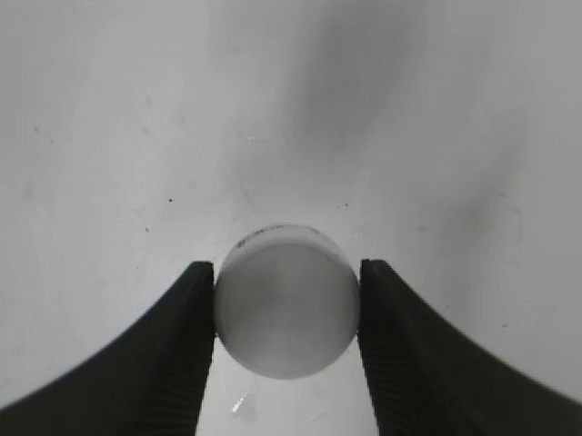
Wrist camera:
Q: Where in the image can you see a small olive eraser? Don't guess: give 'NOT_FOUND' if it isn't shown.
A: NOT_FOUND
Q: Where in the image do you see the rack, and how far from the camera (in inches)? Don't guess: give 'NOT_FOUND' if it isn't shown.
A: NOT_FOUND
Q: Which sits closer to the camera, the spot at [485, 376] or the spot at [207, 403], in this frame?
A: The spot at [485, 376].
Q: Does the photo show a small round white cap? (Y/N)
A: Y.
